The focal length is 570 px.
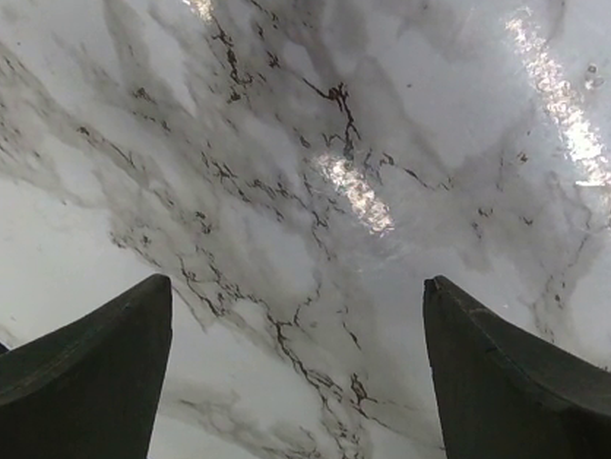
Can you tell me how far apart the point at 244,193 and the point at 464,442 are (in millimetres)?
98

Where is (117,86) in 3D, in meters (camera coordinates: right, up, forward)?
(-0.052, 0.040, 0.160)

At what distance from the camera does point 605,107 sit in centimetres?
15.3

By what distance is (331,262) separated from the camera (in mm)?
188

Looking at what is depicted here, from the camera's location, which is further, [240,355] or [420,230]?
[240,355]

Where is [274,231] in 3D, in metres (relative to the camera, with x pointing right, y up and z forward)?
(-0.010, -0.001, 0.183)

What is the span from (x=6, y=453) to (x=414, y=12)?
0.13 meters

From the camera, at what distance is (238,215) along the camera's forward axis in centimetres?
18.0

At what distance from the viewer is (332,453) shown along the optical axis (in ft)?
0.79

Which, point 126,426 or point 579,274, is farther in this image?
point 579,274

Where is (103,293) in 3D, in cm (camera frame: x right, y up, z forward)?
(-7.0, -2.2, 20.1)

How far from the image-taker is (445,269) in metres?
0.19

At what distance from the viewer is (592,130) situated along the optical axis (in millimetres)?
157

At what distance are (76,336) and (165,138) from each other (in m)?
0.08

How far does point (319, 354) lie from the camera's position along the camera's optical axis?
21.0 centimetres

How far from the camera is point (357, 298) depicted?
195mm

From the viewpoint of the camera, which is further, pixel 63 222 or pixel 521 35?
pixel 63 222

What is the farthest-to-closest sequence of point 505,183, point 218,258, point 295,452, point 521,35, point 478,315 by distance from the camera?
point 295,452 → point 218,258 → point 505,183 → point 521,35 → point 478,315

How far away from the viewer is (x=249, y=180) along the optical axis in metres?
0.17

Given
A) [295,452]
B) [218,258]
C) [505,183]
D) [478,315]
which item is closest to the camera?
[478,315]

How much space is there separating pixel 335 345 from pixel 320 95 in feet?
0.31

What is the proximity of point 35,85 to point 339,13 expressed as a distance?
8.7 cm

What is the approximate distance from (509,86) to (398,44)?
33 millimetres
